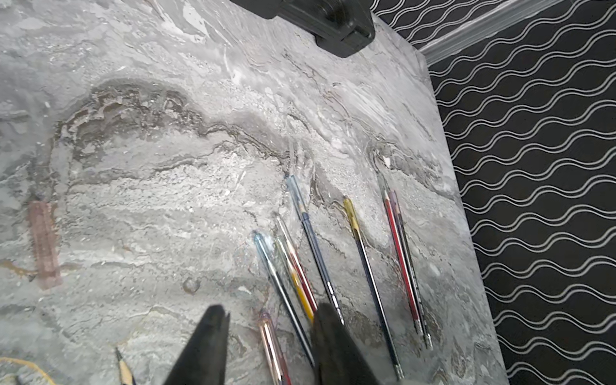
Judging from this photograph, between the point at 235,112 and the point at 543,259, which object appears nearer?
the point at 235,112

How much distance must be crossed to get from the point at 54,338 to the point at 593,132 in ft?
2.71

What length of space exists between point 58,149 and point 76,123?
0.02 metres

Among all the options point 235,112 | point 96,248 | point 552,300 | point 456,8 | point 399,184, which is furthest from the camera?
point 456,8

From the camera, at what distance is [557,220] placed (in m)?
0.67

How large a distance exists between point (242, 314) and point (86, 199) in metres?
0.15

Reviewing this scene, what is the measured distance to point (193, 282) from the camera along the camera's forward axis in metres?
0.25

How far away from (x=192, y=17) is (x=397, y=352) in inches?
16.82

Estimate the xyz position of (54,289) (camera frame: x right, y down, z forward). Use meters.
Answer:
(-0.149, 0.052, 0.185)

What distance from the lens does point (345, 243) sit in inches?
15.96

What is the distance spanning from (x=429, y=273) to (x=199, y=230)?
40.2 centimetres

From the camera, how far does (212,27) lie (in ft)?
1.02

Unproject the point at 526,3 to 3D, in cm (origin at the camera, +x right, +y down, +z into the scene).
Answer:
(47.3, -38.9, 71.6)

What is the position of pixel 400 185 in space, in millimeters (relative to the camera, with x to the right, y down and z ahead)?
(144, -15, 546)

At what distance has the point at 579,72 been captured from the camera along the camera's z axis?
664 millimetres

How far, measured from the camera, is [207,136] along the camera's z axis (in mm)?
284

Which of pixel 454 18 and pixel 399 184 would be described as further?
pixel 454 18

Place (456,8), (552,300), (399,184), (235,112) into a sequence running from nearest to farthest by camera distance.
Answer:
1. (235,112)
2. (399,184)
3. (552,300)
4. (456,8)

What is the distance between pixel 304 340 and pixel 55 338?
204 millimetres

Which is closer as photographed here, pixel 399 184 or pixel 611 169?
pixel 399 184

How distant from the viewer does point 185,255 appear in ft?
0.82

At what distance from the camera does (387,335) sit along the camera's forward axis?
1.386 feet

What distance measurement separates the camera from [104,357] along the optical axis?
0.20 m
